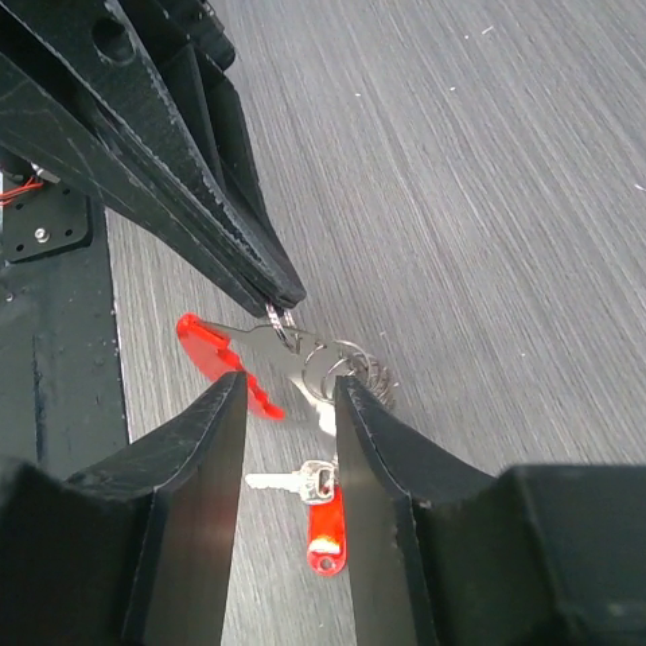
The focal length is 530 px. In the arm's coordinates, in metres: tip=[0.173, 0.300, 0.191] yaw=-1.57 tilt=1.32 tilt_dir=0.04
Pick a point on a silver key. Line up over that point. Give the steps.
Silver key: at (312, 481)
Going straight down, the gripper lands at: (335, 480)
Error right in the image ≈ -0.013 m
Error up in the image ≈ 0.000 m
Image right, in the arm's axes = (cos(yaw), sin(yaw)) = (cos(-1.57), sin(-1.57)) = (0.001, -1.000)
Image up, in the arm's axes = (-sin(yaw), cos(yaw)) = (1.000, 0.001)
Move = error right × image right + error up × image up = -0.013 × (0.001, -1.000) + 0.000 × (1.000, 0.001) = (0.000, 0.013) m
Goal = tip + move = (0.173, 0.300) + (0.000, 0.013) = (0.173, 0.313) m
Length of the move = √(0.000² + 0.013²) = 0.013 m
Lined up before the move (within 0.02 m)? 0.013 < 0.02, so yes
